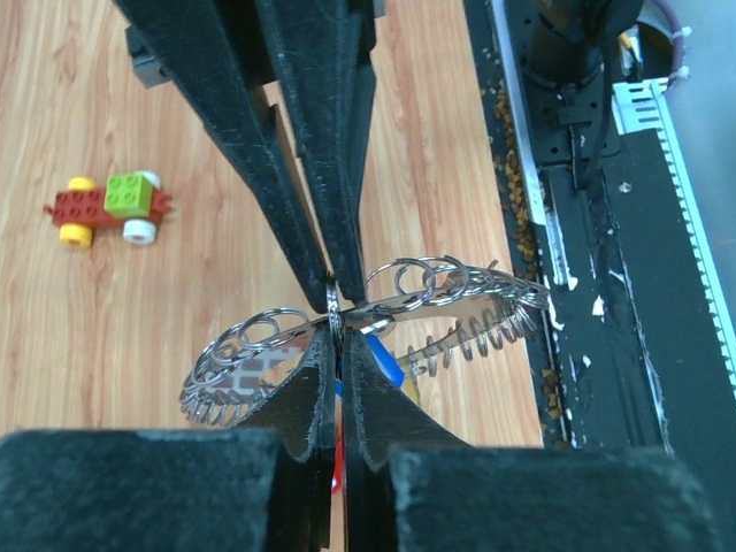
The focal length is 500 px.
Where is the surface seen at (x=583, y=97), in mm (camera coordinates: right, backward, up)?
(188, -444, 157)

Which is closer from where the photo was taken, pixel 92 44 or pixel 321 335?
pixel 321 335

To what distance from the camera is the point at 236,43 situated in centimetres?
10.3

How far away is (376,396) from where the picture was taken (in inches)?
3.72

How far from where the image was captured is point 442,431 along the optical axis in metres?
0.08

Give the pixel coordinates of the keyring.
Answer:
[447,289]

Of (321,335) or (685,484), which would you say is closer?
(685,484)

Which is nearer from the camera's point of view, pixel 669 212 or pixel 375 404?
pixel 375 404

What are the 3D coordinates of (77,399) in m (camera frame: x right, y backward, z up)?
(-0.250, -0.411, -0.106)

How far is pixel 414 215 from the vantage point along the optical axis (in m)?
0.44

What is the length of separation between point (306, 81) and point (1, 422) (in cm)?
46.4

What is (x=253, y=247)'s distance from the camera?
440 mm

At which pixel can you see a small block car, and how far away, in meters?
[109, 207], 0.414 meters

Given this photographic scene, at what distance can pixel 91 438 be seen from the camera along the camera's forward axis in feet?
0.11

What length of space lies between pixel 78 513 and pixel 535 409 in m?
0.39

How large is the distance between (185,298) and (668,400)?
0.39m

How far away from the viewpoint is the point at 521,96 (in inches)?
18.13

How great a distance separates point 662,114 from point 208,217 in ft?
1.36

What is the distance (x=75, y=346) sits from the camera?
42.7 centimetres
